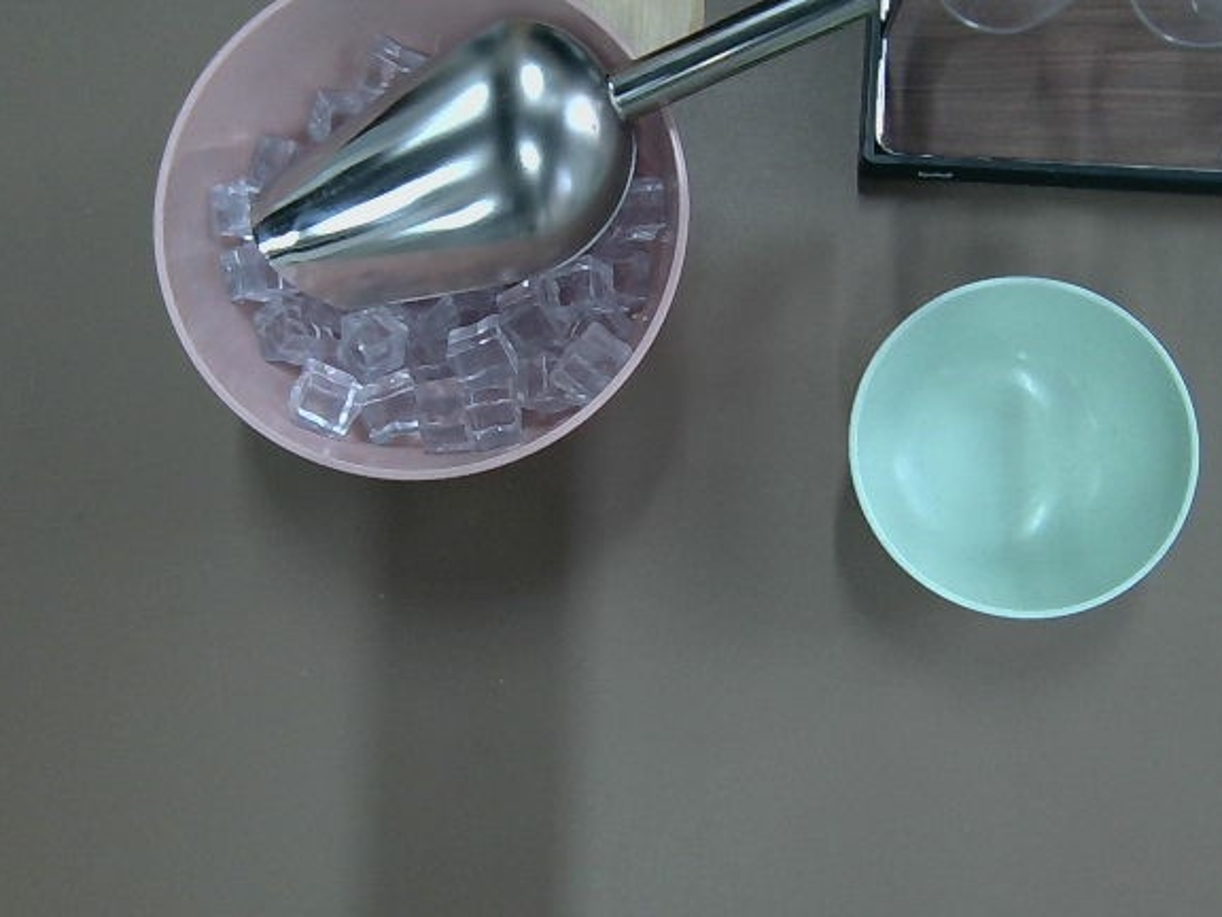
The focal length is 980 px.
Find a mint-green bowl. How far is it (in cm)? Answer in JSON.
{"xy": [1027, 434], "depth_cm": 43.4}
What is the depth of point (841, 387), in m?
0.448
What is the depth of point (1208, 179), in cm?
43.8
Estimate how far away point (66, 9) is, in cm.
47.9
